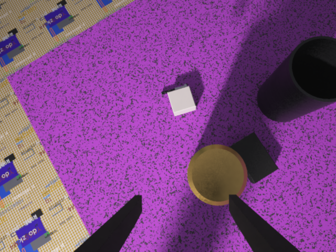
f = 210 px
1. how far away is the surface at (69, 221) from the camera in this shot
1.134 m
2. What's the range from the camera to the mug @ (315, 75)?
0.272 m
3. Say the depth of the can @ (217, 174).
0.182 m
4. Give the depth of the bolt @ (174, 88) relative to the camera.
0.333 m
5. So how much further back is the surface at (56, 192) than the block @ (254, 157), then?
0.879 m
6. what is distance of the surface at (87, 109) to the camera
0.350 m
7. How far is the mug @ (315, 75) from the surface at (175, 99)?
0.192 m
